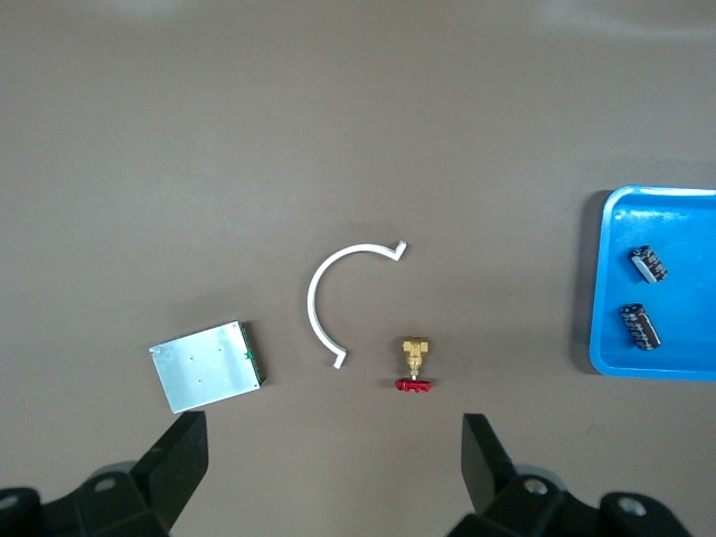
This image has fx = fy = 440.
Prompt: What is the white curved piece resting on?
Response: The plain grey-brown surface

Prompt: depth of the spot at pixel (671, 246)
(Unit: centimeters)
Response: 61.2 centimetres.

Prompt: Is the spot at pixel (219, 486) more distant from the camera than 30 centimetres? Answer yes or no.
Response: yes

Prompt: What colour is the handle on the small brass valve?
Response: Red

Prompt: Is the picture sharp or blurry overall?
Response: The picture is fairly sharp, with the objects clearly outlined.

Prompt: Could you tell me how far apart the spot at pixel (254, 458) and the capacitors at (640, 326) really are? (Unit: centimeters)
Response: Close to 58.2 centimetres.

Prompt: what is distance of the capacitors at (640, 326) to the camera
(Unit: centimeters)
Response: Estimated at 59.2 centimetres.

